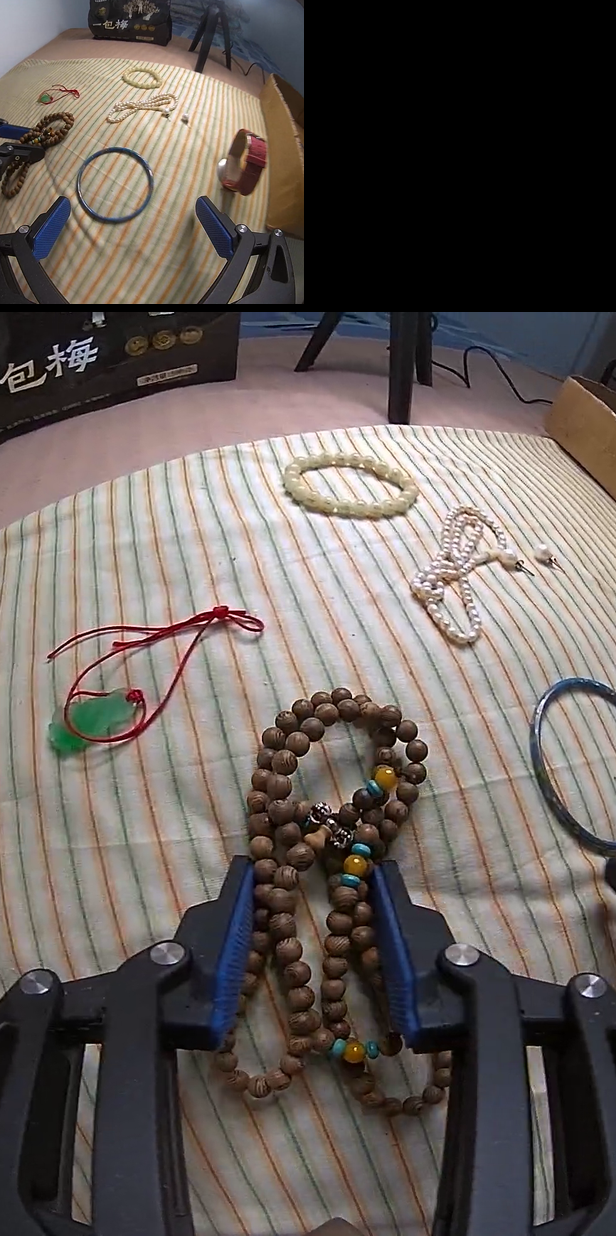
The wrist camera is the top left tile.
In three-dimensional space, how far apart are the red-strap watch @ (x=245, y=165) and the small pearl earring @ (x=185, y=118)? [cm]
About 9.3 cm

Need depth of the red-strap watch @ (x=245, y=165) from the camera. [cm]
About 9.5 cm

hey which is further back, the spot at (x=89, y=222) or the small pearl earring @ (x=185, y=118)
The small pearl earring @ (x=185, y=118)

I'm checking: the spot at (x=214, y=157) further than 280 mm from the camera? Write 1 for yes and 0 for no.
0

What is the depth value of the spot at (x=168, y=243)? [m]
About 0.104 m

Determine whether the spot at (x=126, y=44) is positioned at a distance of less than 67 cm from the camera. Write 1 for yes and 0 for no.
1

